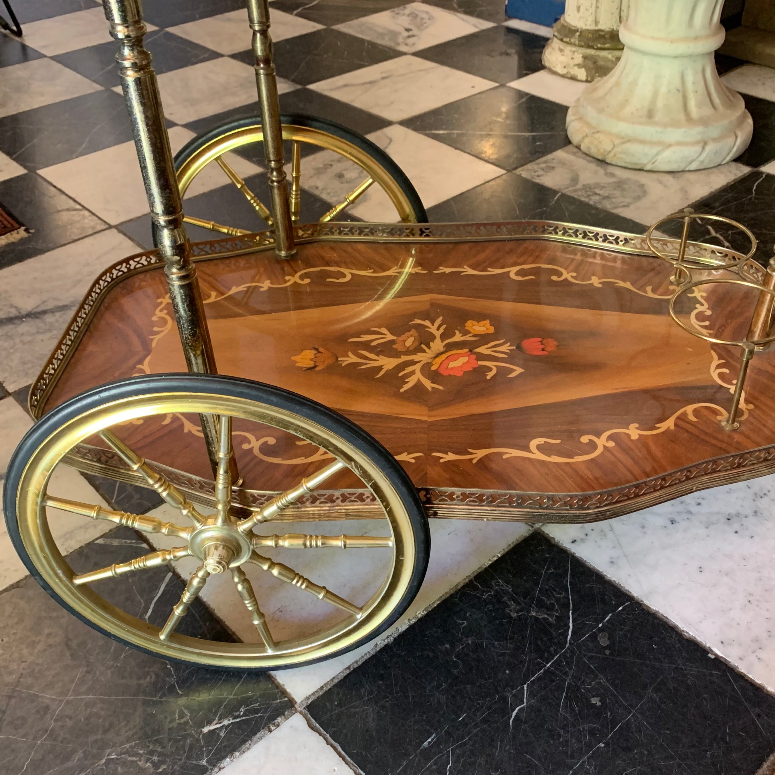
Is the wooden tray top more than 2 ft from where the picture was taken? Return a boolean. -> True
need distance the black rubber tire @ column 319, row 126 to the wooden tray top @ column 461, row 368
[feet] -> Around 1.0 ft
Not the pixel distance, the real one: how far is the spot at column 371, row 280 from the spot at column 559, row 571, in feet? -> Around 1.1 ft
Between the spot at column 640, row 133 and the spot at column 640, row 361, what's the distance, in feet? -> Around 2.3 ft
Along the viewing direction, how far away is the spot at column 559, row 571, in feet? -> Around 3.9 ft
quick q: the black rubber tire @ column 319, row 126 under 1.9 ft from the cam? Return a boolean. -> False
